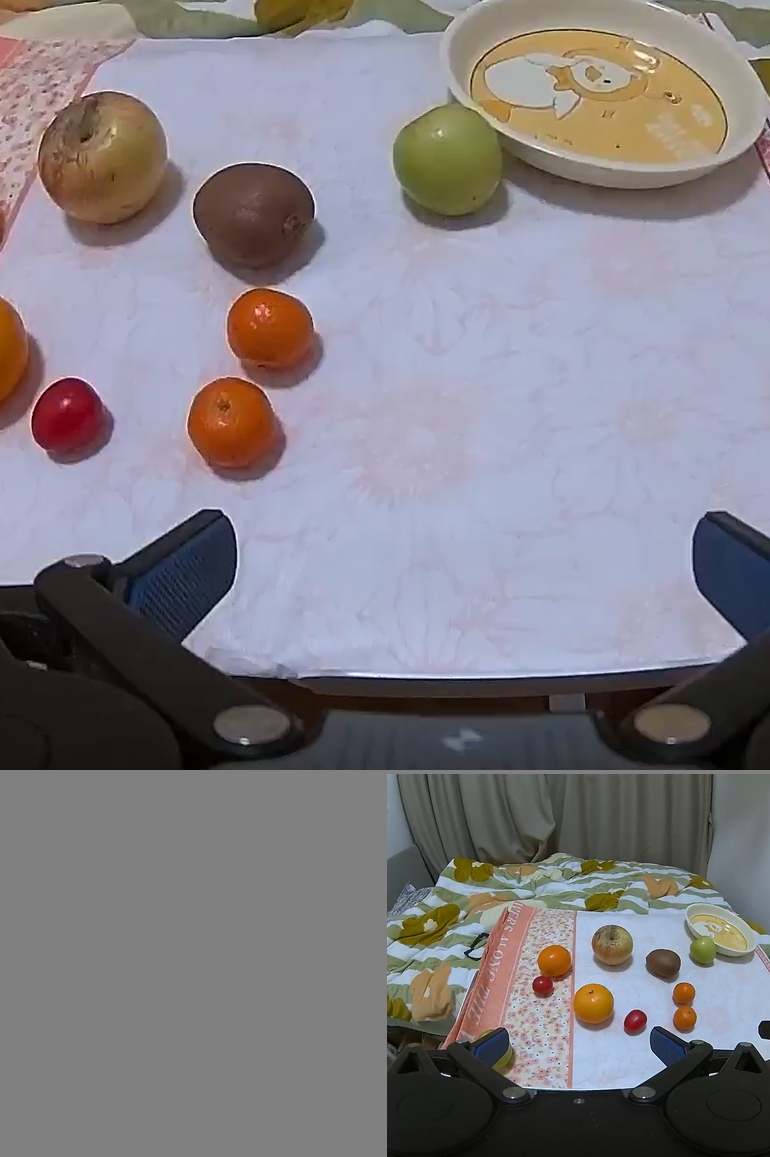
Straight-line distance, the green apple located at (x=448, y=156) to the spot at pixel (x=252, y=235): 10 cm.
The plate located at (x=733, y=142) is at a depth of 34 cm.
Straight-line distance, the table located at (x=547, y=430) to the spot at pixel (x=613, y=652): 10 cm.
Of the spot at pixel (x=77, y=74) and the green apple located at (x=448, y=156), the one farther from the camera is the spot at pixel (x=77, y=74).
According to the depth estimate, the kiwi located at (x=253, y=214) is 32 cm from the camera.
